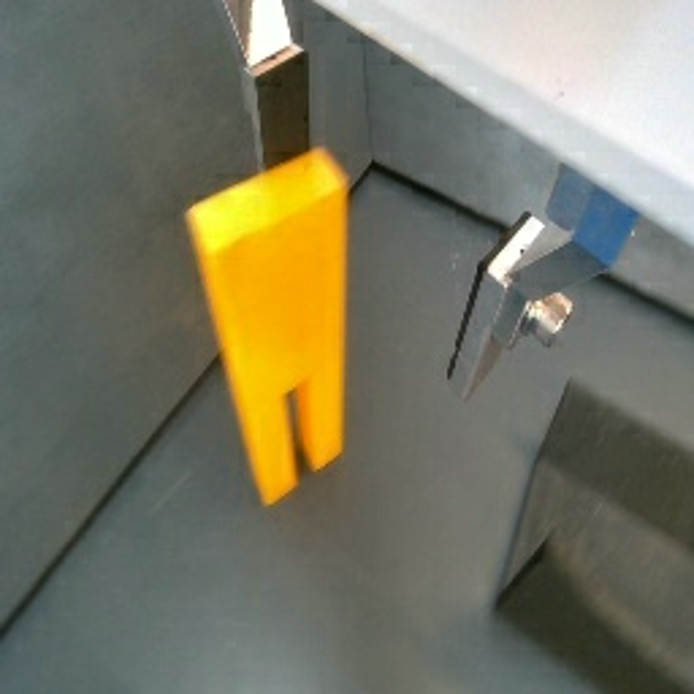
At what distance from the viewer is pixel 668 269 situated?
317 millimetres

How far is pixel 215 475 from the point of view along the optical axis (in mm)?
262

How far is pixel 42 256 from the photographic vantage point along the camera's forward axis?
234 mm

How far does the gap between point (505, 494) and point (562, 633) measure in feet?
0.23

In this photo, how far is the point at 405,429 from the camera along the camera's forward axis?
27.8 cm

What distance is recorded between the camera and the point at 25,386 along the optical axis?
0.740ft

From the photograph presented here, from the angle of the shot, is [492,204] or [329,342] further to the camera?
[492,204]

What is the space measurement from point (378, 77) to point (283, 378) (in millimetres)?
292

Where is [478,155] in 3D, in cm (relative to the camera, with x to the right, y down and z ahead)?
(12.2, -12.8, 37.1)

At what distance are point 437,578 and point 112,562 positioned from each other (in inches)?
7.16

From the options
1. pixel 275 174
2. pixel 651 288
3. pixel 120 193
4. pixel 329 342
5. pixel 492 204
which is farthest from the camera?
pixel 492 204

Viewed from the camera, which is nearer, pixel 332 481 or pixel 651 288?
pixel 332 481

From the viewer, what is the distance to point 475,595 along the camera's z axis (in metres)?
0.23

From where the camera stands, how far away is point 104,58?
260 millimetres

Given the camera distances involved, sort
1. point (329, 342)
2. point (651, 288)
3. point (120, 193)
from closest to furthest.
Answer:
point (329, 342), point (120, 193), point (651, 288)

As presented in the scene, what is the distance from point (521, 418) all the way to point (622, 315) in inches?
4.66

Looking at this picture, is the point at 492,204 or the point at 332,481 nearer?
the point at 332,481

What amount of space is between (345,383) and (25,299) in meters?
0.19

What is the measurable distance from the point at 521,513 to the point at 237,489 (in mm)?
170

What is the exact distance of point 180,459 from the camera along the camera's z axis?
267 millimetres

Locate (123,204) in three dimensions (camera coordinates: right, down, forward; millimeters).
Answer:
(-134, -68, 262)

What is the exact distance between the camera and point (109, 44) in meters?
0.26

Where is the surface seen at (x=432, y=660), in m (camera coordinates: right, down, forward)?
(0.048, 0.119, 0.214)
